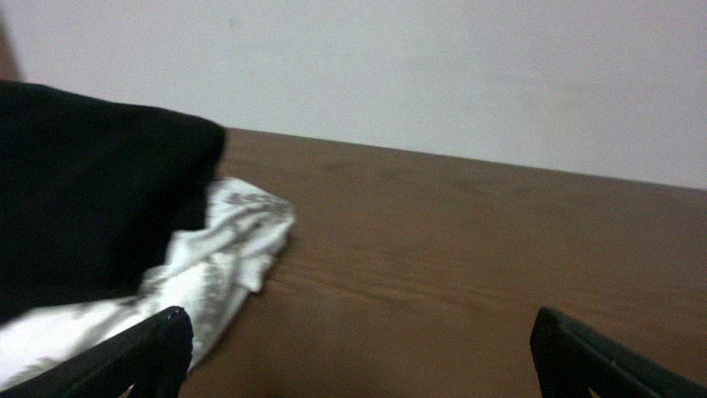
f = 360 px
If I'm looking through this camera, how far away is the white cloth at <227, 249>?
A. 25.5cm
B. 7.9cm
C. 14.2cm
A.
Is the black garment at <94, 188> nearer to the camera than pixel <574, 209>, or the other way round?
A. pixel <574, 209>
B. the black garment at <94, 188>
B.
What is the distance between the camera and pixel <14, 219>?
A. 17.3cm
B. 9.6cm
A.
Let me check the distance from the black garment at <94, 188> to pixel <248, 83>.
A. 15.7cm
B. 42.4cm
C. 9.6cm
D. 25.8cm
B.
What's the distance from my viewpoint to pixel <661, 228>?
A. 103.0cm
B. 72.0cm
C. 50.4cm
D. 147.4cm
C.
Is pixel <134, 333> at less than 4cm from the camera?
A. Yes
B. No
B.
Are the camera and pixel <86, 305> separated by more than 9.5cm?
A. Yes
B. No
A.
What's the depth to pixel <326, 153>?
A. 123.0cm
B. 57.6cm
B.
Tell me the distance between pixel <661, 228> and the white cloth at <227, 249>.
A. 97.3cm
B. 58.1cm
B.
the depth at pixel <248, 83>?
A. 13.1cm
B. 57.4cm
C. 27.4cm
B.
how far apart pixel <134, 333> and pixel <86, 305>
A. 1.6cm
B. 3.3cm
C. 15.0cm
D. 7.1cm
C.
